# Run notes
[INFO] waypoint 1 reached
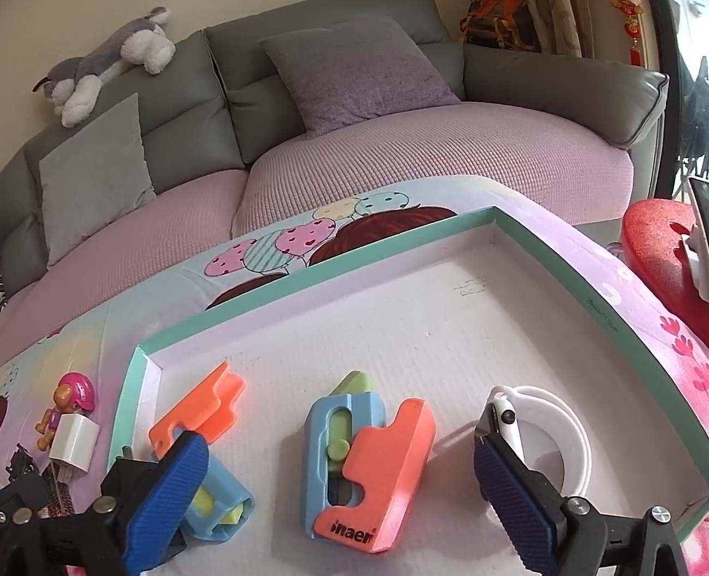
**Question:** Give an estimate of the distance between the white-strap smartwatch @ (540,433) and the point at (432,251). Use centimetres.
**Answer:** It comes to 14.3cm.

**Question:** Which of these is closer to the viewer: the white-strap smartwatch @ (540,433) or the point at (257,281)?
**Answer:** The white-strap smartwatch @ (540,433) sits closer.

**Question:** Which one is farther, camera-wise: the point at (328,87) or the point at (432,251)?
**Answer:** The point at (328,87) is the more distant one.

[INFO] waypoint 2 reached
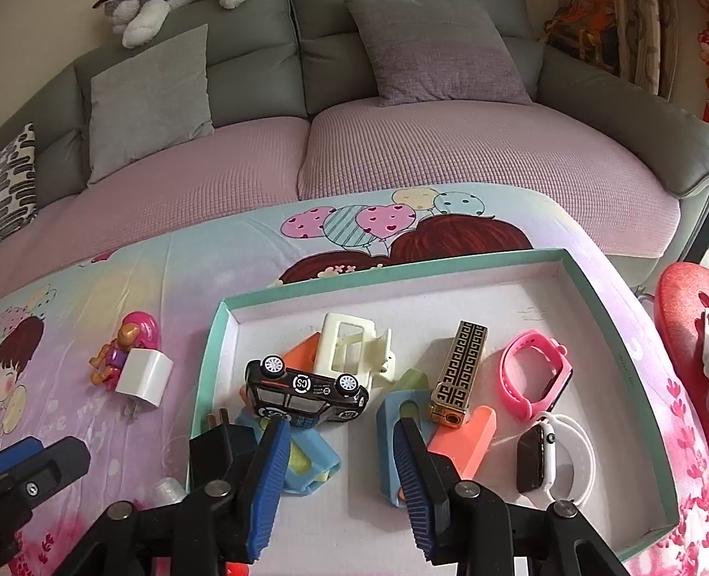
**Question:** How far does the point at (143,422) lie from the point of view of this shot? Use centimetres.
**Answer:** I'd say 21.7cm.

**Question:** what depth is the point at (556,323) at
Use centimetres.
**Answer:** That's 23.0cm.

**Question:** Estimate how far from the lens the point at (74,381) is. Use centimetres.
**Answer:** Maybe 25.0cm.

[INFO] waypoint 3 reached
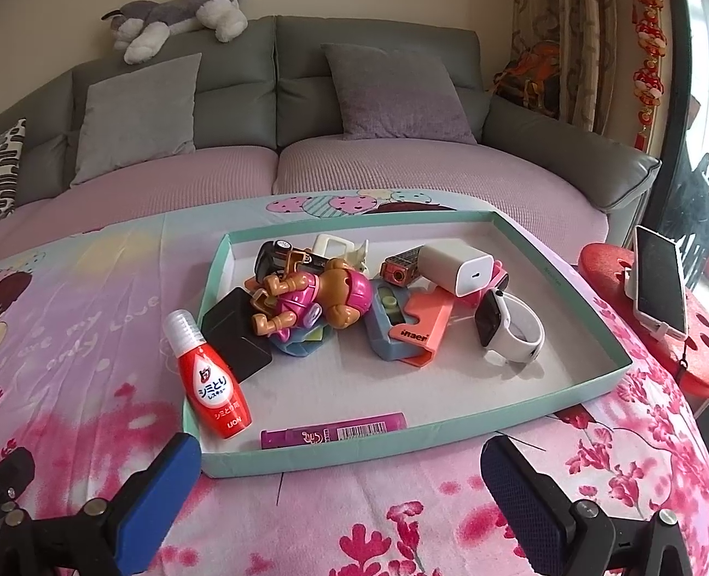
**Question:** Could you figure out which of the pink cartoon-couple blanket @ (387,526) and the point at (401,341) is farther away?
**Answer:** The point at (401,341) is further.

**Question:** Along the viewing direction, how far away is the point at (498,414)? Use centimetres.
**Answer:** Its depth is about 16.1cm.

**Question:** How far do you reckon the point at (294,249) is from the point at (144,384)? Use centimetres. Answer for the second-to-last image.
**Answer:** About 19.3cm, straight-line.

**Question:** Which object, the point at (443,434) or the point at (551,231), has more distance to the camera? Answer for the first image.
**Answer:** The point at (551,231) is deeper.

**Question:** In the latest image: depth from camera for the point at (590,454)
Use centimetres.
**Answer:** Approximately 15.2cm.

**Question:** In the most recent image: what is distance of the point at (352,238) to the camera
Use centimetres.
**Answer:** Estimated at 34.2cm.

